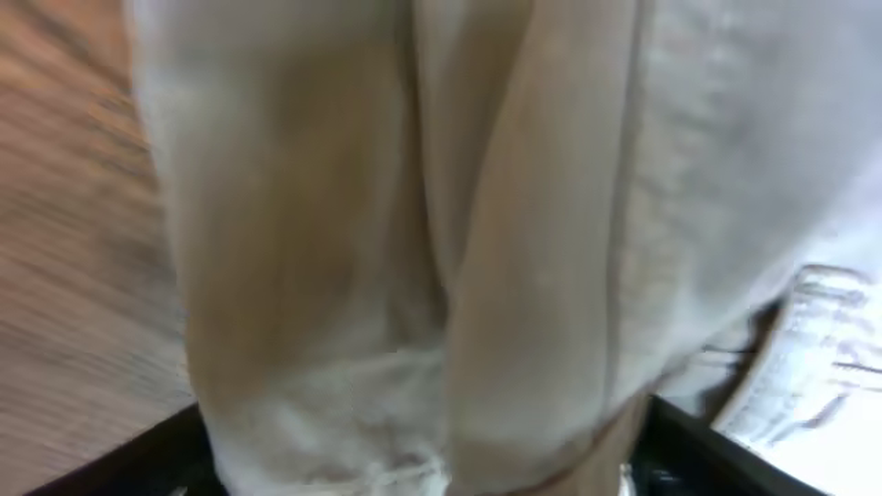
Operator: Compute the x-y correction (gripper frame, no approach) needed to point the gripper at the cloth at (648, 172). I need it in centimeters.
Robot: right: 4.4 centimeters / up: 4.6 centimeters
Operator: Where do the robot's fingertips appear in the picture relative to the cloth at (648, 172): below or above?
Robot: below
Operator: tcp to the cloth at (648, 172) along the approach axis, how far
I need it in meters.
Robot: 0.020 meters
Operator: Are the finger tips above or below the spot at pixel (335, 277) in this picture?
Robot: below
